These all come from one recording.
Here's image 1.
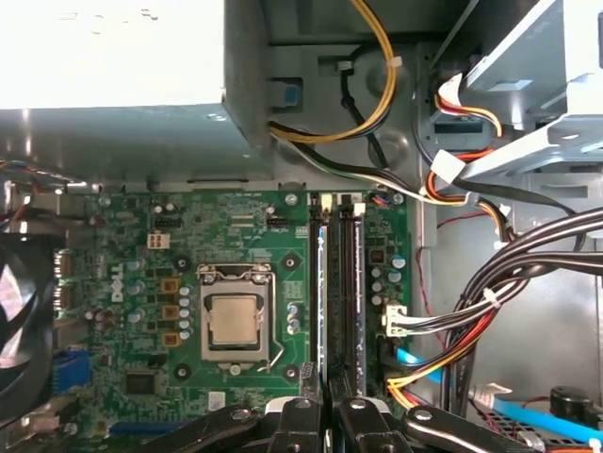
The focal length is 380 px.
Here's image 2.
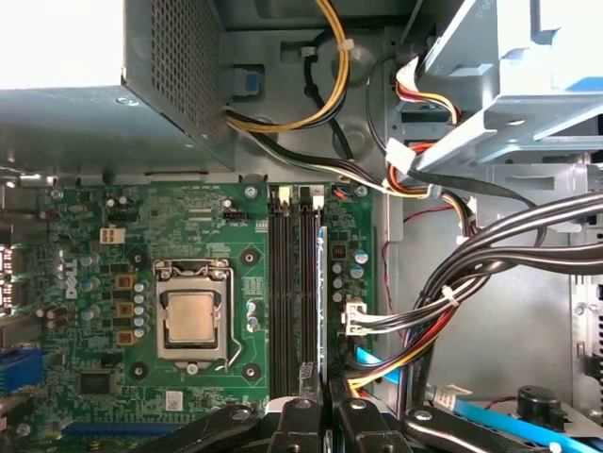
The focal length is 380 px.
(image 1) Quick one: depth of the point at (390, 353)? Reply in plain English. The z-distance from the camera to the point at (390, 353) is 23.9 cm.
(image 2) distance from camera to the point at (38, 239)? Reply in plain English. Relative to the camera, the point at (38, 239) sits at a depth of 24.6 cm.
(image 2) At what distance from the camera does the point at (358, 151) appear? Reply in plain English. The point at (358, 151) appears at a camera distance of 25.9 cm.
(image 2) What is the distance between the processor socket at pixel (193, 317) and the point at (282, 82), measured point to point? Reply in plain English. The processor socket at pixel (193, 317) and the point at (282, 82) sit about 17.0 cm from each other.
